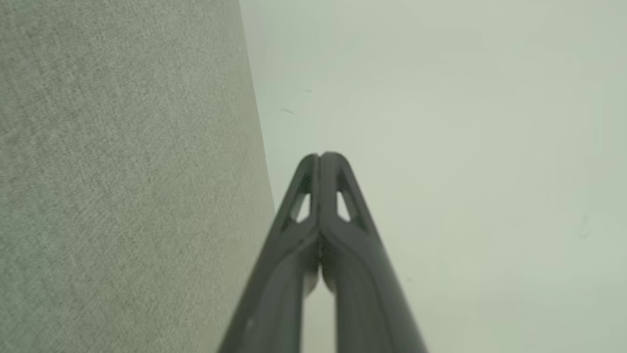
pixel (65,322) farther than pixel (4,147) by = 0.033 metres
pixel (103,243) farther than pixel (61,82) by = 0.030 metres
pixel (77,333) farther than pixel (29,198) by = 0.029 metres
